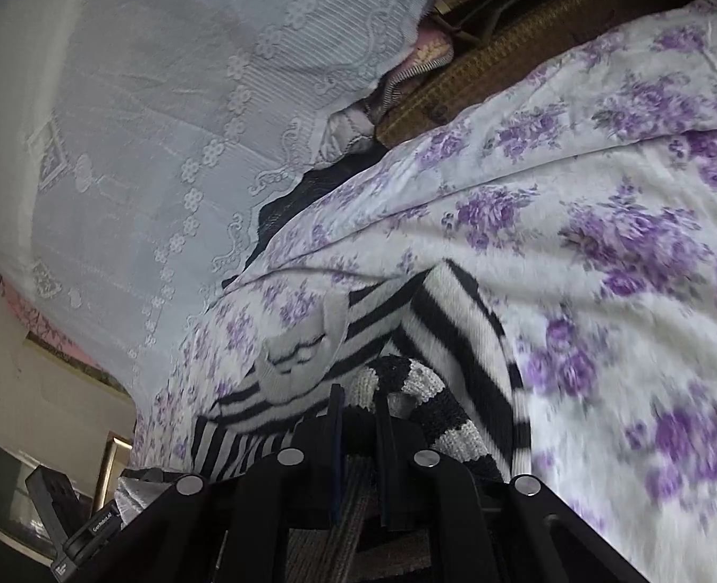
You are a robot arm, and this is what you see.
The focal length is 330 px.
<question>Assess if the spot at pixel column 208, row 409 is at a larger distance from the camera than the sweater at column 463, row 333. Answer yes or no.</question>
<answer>yes</answer>
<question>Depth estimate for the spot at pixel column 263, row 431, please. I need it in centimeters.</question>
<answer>approx. 29.0 cm</answer>
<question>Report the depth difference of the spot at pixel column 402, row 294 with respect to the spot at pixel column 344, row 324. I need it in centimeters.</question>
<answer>approx. -4.0 cm</answer>
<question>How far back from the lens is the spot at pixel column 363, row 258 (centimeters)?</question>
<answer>approx. 27.2 cm</answer>
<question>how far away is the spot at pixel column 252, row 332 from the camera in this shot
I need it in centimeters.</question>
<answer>approx. 42.5 cm</answer>
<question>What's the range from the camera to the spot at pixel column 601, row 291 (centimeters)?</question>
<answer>approx. 12.1 cm</answer>
